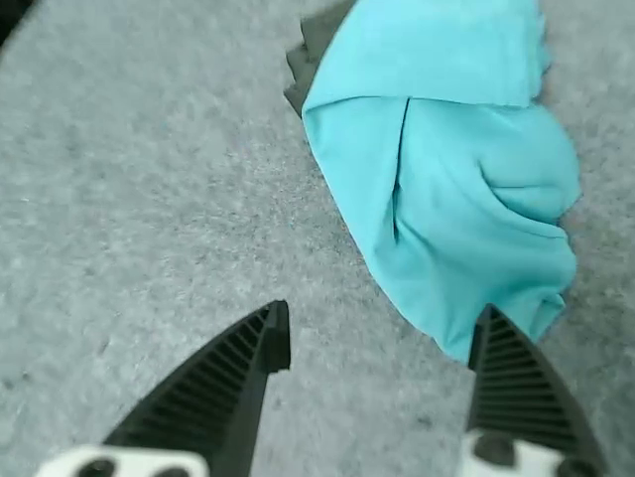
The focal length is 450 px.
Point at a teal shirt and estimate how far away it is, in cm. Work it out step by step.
Location: (447, 160)
Edges: (334, 199), (571, 142)
Span in the image = √((571 - 334)² + (199 - 142)²) = 244 px
Real span ≈ 14.0 cm
Depth = focal length · real span / span in the image = 450 · 14.0 / 244 = 25.8 cm
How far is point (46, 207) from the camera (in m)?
0.325
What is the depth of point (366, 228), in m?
0.257
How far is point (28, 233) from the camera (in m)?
0.323
